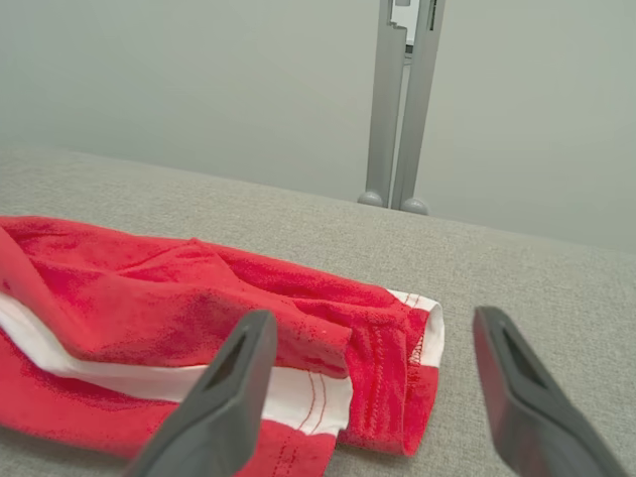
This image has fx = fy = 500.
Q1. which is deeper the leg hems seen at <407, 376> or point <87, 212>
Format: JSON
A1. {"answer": "point <87, 212>"}

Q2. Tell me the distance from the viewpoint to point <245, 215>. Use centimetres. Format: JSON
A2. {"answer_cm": 41.4}

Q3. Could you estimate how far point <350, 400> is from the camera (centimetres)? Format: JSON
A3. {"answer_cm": 21.2}

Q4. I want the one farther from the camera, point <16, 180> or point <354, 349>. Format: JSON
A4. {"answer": "point <16, 180>"}

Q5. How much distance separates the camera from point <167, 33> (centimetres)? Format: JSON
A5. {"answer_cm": 74.0}

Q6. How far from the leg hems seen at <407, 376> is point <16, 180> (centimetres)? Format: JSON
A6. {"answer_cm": 39.6}

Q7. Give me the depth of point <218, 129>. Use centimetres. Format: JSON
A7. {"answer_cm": 78.9}

